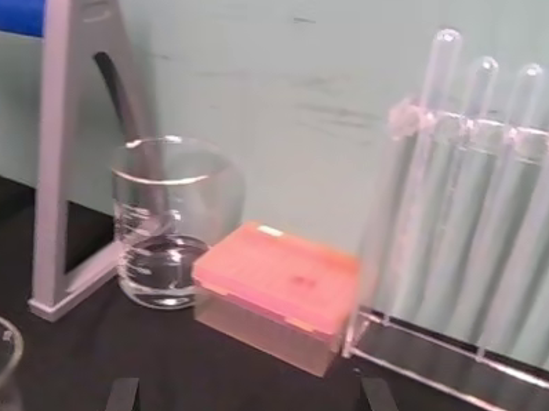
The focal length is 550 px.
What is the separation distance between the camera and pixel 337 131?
41.4 cm

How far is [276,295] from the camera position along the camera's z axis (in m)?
0.382

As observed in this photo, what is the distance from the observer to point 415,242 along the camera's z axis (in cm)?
42.1

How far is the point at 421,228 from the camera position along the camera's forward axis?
414 millimetres

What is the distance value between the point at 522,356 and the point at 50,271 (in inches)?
14.12

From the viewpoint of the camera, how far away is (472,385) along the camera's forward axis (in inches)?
15.33

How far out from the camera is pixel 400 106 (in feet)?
1.094

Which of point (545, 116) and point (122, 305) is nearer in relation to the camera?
point (545, 116)

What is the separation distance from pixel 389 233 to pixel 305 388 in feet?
0.443

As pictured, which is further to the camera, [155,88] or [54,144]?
[155,88]

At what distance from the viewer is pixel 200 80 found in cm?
45.1

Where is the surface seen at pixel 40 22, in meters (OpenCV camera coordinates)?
(-0.162, -0.127, 0.366)

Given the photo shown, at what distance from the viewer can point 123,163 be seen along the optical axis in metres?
0.428

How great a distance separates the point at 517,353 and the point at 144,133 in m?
0.341

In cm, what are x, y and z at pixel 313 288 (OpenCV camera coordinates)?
(2.7, 6.0, 39.1)

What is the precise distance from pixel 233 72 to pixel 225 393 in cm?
24.4

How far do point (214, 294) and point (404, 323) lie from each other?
157 millimetres

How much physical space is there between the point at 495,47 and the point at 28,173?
494 mm

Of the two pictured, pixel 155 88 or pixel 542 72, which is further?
pixel 155 88

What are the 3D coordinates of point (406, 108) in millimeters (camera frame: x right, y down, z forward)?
(78, -58, 336)

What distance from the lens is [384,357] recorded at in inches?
15.91
